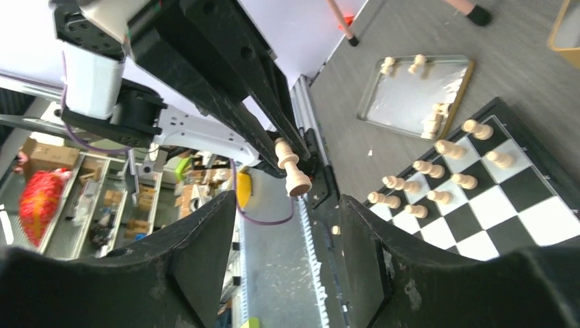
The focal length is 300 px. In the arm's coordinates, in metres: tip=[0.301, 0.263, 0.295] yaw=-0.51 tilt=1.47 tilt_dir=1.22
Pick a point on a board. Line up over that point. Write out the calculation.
Board: at (508, 215)
Going straight down, the gripper lands at: (539, 257)
Offset right in the image ~ -0.005 m
Offset up in the image ~ 0.040 m
Image right, in the arm's axes = (cos(yaw), sin(yaw)) = (cos(-0.51), sin(-0.51)) = (0.873, -0.488)
Image up, in the arm's axes = (-sin(yaw), cos(yaw)) = (0.488, 0.873)
Move = offset right * image right + offset up * image up = -0.005 * (0.873, -0.488) + 0.040 * (0.488, 0.873) = (0.015, 0.037) m
New position = tip + move = (0.301, 0.263) + (0.015, 0.037) = (0.316, 0.300) m
Length of the move = sqrt(0.015**2 + 0.037**2) = 0.040 m
Already lined up (within 0.02 m)? 0.040 >= 0.02, so no
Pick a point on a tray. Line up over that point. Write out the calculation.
Tray: at (401, 95)
Going straight down, the gripper lands at: (539, 257)
Offset right in the image ~ -0.100 m
Offset up in the image ~ 0.277 m
Image right, in the arm's axes = (cos(yaw), sin(yaw)) = (cos(-0.51), sin(-0.51)) = (0.873, -0.488)
Image up, in the arm's axes = (-sin(yaw), cos(yaw)) = (0.488, 0.873)
Move = offset right * image right + offset up * image up = -0.100 * (0.873, -0.488) + 0.277 * (0.488, 0.873) = (0.048, 0.291) m
New position = tip + move = (0.301, 0.263) + (0.048, 0.291) = (0.349, 0.554) m
Length of the move = sqrt(0.048**2 + 0.291**2) = 0.295 m
Already lined up (within 0.02 m)? 0.295 >= 0.02, so no
